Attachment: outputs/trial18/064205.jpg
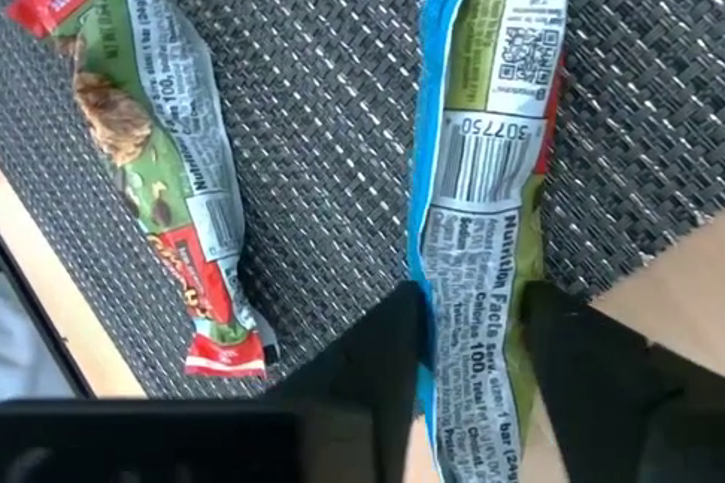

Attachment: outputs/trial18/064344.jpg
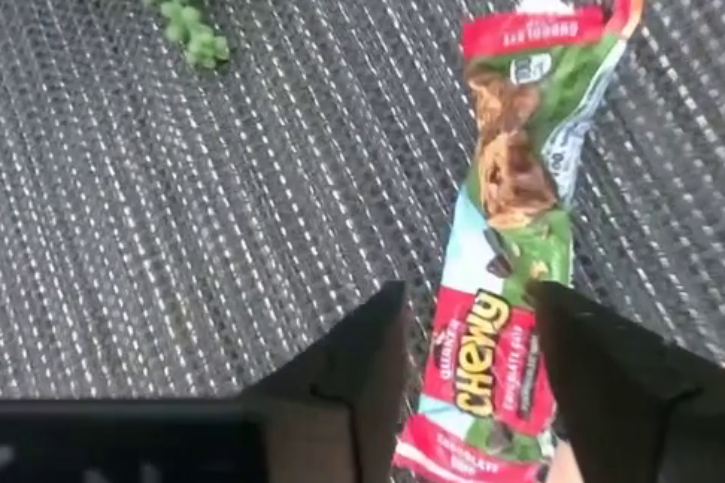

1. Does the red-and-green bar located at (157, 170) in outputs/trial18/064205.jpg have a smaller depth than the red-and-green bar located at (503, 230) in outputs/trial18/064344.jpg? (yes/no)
no
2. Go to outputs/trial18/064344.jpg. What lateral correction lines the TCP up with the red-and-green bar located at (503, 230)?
0.8 centimetres to the right
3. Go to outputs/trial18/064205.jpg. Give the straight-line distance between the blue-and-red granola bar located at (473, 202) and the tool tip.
2.7 centimetres
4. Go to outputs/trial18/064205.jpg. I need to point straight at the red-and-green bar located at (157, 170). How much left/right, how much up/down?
8.9 centimetres to the left, 1.9 centimetres up
